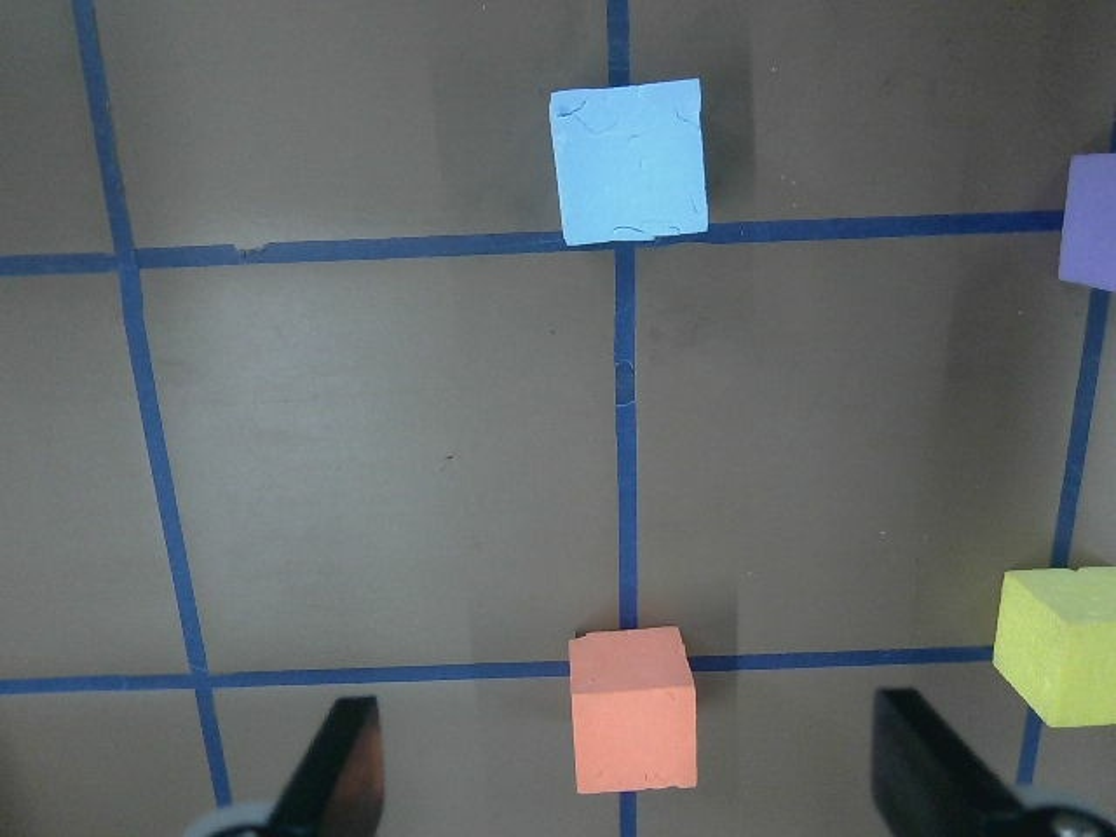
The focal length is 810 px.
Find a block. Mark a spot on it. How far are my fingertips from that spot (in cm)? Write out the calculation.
Where the fingertips would meet: at (621, 710), depth ≈ 16.0 cm
Block: at (633, 696), depth ≈ 39.6 cm
Ahead = object depth - fingertip depth = 39.6 - 16.0 = 23.6 cm
Right of the fingertips ≈ 2.3 cm
Down from the fingertips ≈ 7.8 cm
Distance = √(ahead² + right² + down²) = √(23.6² + 2.3² + 7.8²) = 25.0 cm
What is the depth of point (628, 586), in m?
0.447
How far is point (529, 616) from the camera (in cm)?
45.2
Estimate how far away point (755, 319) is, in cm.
40.5
